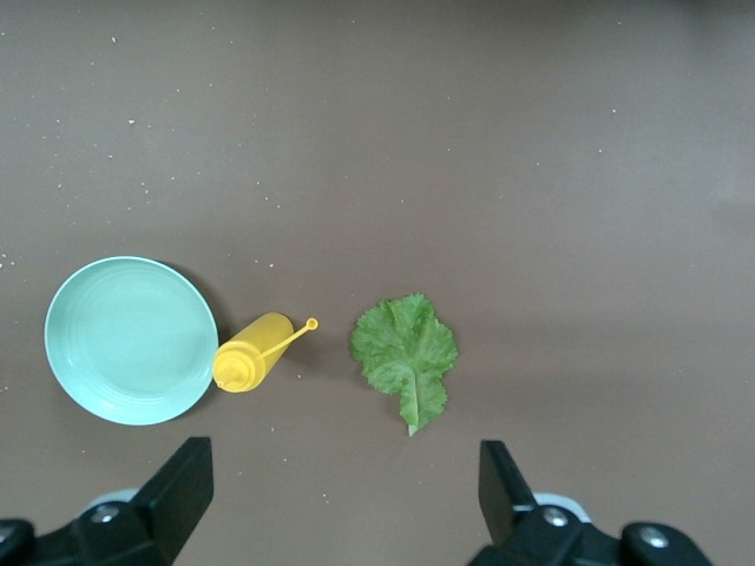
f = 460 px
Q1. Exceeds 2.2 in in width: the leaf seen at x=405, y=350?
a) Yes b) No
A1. a)

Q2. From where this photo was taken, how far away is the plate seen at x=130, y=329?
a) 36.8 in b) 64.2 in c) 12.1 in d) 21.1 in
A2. d)

